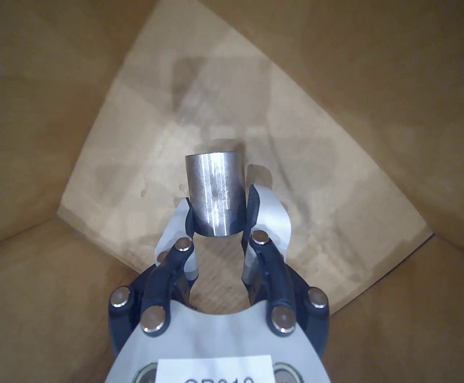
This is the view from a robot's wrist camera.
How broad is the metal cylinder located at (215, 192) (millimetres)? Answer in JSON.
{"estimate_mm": 34}
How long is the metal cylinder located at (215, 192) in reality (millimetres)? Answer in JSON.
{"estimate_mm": 49}
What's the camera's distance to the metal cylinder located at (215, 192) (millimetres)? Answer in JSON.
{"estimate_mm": 100}
